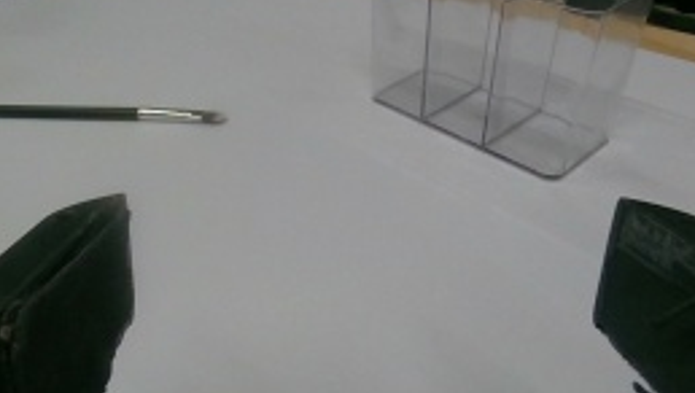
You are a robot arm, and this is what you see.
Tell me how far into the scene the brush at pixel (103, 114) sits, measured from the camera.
approx. 351 millimetres

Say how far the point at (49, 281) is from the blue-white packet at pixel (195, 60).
not found

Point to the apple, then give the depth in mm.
not found

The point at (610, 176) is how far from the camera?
approx. 300 millimetres

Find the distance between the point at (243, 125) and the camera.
approx. 346 millimetres

